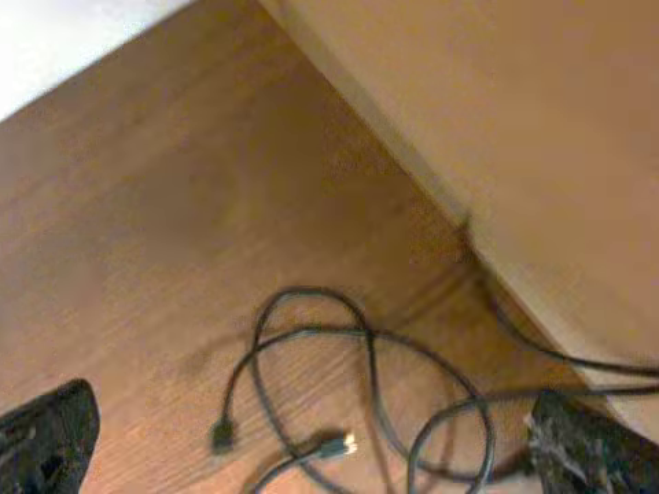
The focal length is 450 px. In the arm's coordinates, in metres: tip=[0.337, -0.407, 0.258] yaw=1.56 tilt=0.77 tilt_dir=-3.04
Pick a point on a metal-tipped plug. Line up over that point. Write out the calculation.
Metal-tipped plug: at (348, 443)
Spot straight below the gripper: (354, 403)
Error right in the picture ≈ -0.006 m
Error up in the picture ≈ -0.029 m
Picture right, in the arm's axes = (cos(yaw), sin(yaw)) = (cos(1.56), sin(1.56)) = (0.011, 1.000)
Picture up, in the arm's axes = (-sin(yaw), cos(yaw)) = (-1.000, 0.011)
Move = error right × picture right + error up × picture up = -0.006 × (0.011, 1.000) + (-0.029) × (-1.000, 0.011) = (0.029, -0.006) m
Goal = tip + move = (0.337, -0.407) + (0.029, -0.006) = (0.366, -0.413) m
Length of the move = √(0.029² + (-0.006)²) = 0.030 m
Lined up to begin with (within 0.02 m)? 0.030 ≥ 0.02, so no
